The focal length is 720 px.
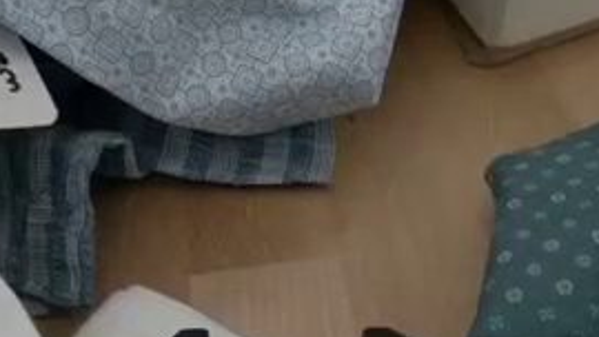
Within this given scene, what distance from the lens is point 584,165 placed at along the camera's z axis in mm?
195

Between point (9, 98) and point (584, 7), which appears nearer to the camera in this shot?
point (9, 98)

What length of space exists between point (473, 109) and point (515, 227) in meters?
0.086

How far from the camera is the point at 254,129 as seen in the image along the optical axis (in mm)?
212

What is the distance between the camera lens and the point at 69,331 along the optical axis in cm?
19.1

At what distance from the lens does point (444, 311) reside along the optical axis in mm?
196

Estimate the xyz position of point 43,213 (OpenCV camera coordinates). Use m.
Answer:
(-0.074, 0.013, 0.199)

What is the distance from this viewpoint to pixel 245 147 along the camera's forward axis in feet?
0.774

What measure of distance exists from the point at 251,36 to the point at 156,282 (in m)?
0.075

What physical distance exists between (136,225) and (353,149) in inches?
3.01

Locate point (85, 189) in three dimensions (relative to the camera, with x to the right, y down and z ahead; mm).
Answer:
(-60, 6, 197)

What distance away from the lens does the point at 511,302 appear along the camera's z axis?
16.1 centimetres

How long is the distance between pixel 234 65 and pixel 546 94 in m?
0.122

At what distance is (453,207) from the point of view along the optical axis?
8.84 inches

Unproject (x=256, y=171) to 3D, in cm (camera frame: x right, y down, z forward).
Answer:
(-1.5, 0.1, 23.1)

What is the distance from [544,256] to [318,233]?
0.071m

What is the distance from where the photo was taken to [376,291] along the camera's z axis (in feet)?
0.663

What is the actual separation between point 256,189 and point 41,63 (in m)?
0.077

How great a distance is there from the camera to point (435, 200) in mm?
227
